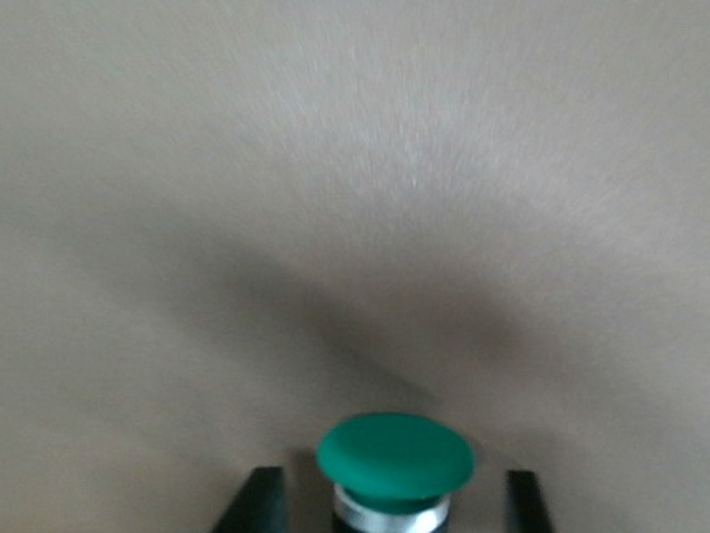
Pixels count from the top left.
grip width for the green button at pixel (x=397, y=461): 0.04 m
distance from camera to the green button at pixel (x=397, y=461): 0.16 m
